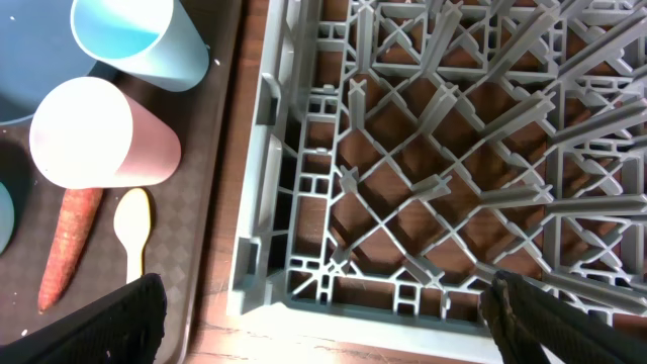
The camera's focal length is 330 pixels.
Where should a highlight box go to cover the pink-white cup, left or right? Left.
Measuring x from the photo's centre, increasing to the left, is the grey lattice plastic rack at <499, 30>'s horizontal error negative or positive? Negative.
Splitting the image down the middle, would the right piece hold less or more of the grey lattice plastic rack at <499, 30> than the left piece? More.
